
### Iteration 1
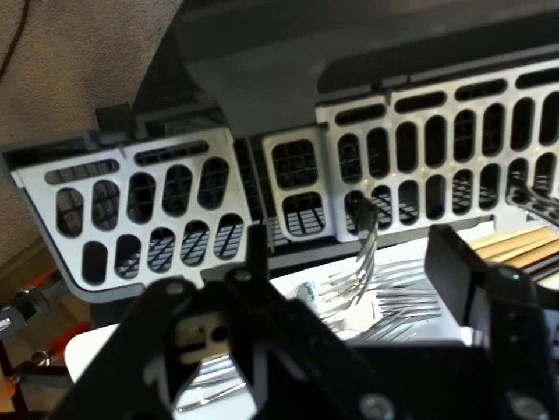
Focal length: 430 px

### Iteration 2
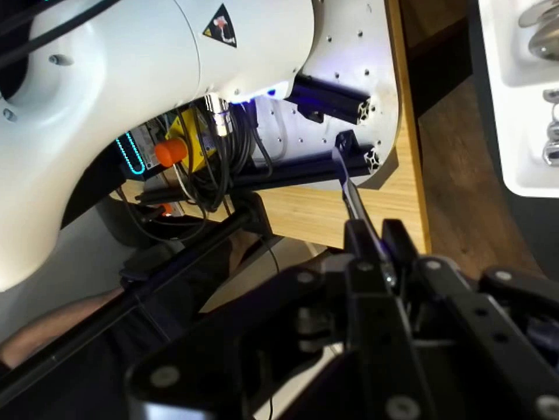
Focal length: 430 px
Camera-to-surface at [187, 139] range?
63.6 cm
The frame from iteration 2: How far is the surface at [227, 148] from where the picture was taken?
56.9 cm
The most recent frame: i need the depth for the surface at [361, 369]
7.7 cm
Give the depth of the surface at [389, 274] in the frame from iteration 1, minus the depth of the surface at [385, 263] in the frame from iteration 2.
19.7 cm
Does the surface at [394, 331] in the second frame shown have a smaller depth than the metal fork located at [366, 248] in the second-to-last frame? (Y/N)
Y
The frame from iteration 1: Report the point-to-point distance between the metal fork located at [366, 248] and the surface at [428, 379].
11.4 cm
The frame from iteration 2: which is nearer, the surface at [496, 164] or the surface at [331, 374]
the surface at [331, 374]
